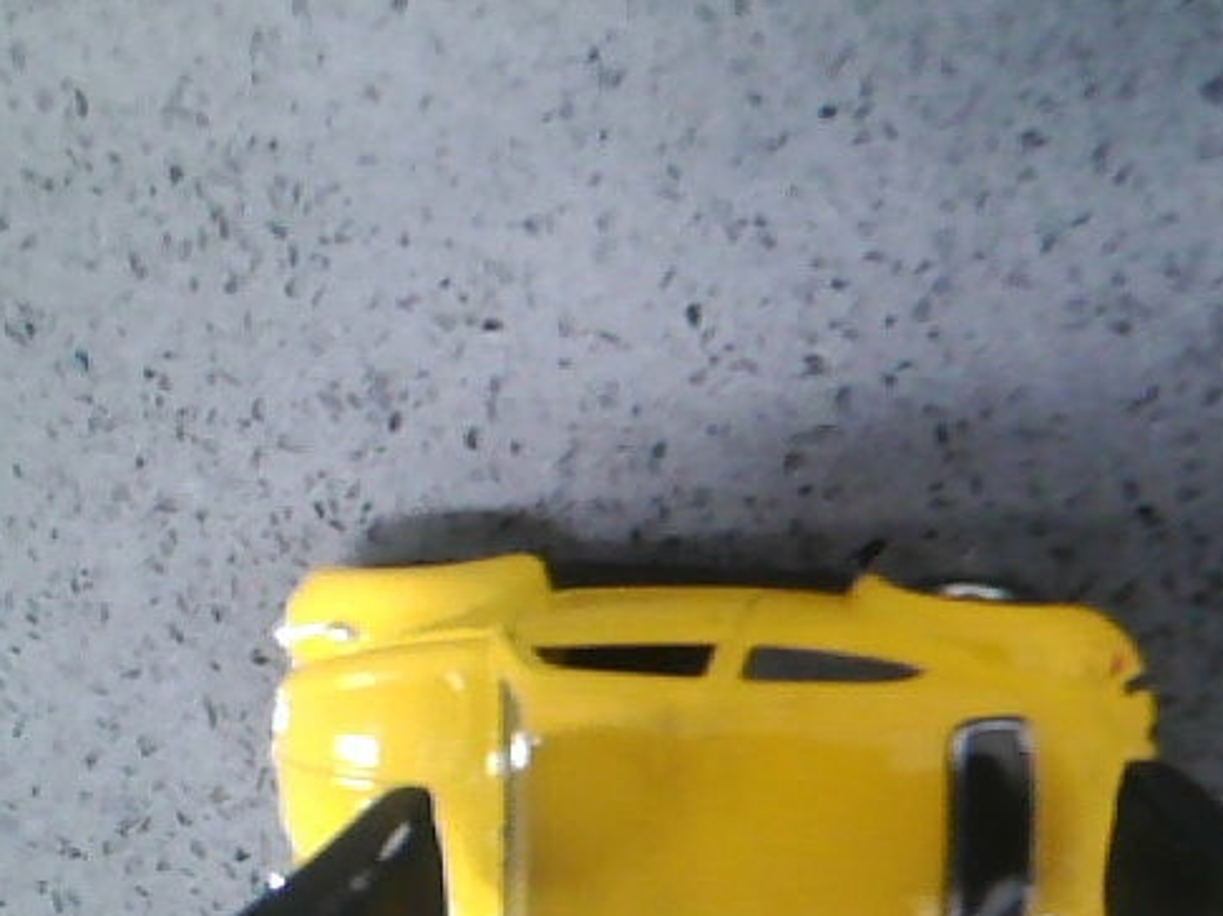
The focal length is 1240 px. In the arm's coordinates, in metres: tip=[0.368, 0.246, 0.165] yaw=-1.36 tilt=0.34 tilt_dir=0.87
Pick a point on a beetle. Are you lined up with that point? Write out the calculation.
Beetle: at (731, 798)
Spot straight below the gripper: (815, 843)
Gap right in the picture ~ -0.009 m
Gap up in the picture ~ 0.005 m
Picture right, in the arm's axes = (cos(yaw), sin(yaw)) = (cos(-1.36), sin(-1.36)) = (0.209, -0.978)
Picture up, in the arm's axes = (-sin(yaw), cos(yaw)) = (0.978, 0.209)
Move = gap right * picture right + gap up * picture up = -0.009 * (0.209, -0.978) + 0.005 * (0.978, 0.209) = (0.003, 0.010) m
New position = tip + move = (0.368, 0.246) + (0.003, 0.010) = (0.371, 0.256) m
Length of the move = sqrt(0.003**2 + 0.010**2) = 0.010 m
Lined up (within 0.02 m)? 0.010 < 0.02, so yes
